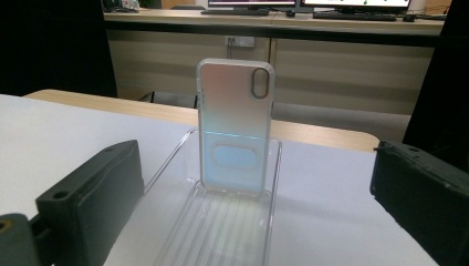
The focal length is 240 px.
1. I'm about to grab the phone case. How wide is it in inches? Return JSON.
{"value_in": 2.9}
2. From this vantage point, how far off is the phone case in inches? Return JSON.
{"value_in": 8.8}
